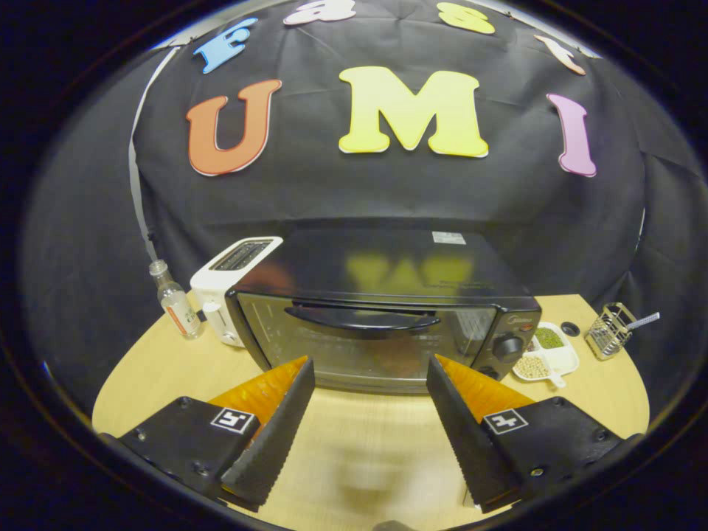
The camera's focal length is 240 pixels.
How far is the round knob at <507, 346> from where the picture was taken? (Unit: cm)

That's 19.3 centimeters.

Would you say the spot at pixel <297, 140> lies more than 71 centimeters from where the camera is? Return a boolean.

False

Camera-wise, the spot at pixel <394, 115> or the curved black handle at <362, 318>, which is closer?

The curved black handle at <362, 318>, by the look of it.

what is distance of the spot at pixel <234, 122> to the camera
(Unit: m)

Looks like 0.475 meters.

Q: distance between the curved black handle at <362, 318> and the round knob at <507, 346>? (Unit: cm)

roughly 15.5 centimeters

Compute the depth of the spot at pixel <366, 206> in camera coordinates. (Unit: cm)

Somewhere near 55.4 centimeters.

